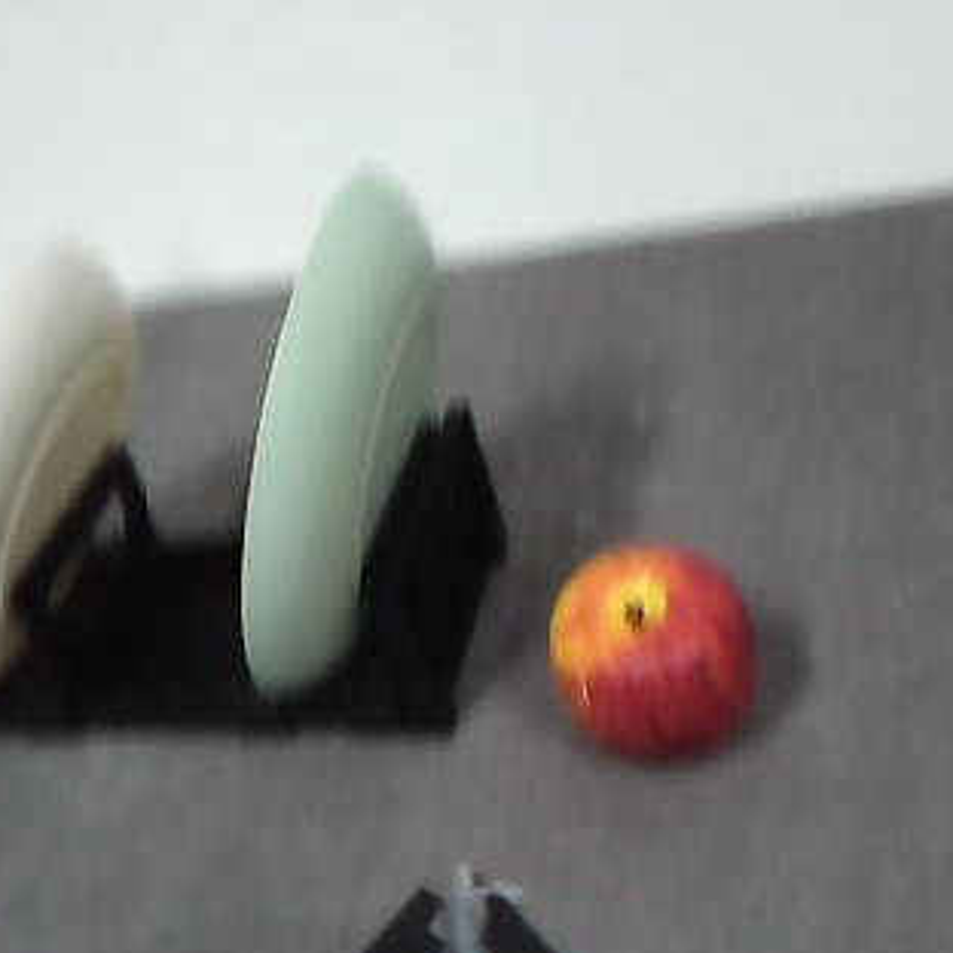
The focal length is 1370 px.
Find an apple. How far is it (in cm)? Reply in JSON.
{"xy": [649, 646], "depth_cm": 45.1}
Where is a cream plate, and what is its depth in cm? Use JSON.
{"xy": [1, 471], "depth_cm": 48.2}
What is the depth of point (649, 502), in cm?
60.6
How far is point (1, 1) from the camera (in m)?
0.773
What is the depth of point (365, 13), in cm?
73.9
